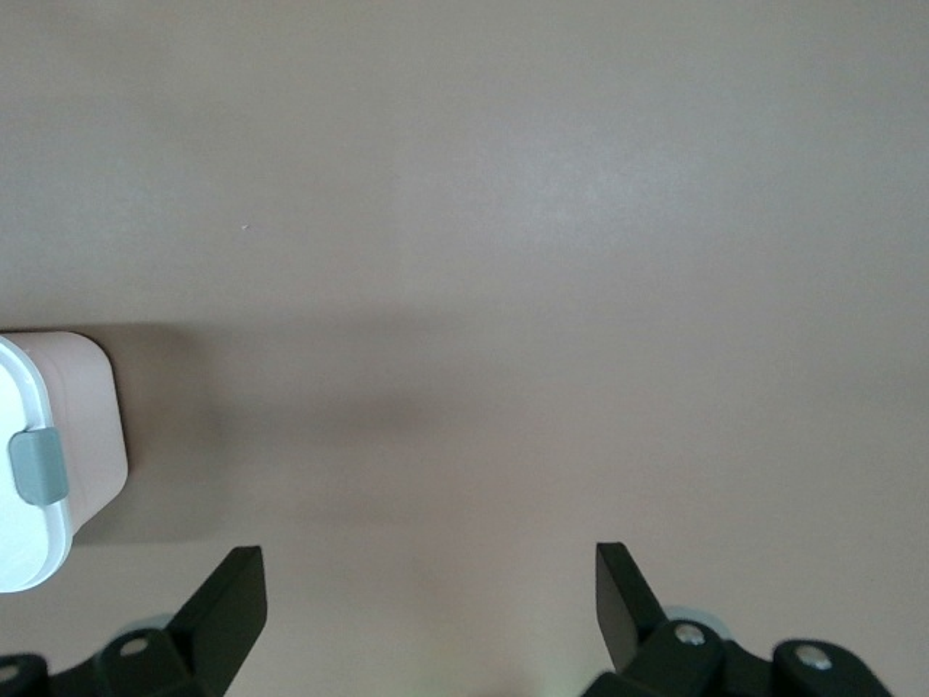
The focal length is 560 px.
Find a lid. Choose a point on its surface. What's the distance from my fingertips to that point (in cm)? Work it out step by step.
Where the fingertips would meet: at (430, 555), depth ≈ 16.4 cm
Lid: at (34, 479), depth ≈ 47.0 cm
Ahead = object depth − fingertip depth = 47.0 − 16.4 = 30.6 cm
Right of the fingertips ≈ -35.6 cm
Down from the fingertips ≈ 4.9 cm
Distance = √(ahead² + right² + down²) = √(30.6² + (-35.6)² + 4.9²) = 47.2 cm
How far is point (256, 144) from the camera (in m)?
0.57
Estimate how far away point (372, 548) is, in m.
0.65
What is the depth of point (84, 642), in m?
0.69
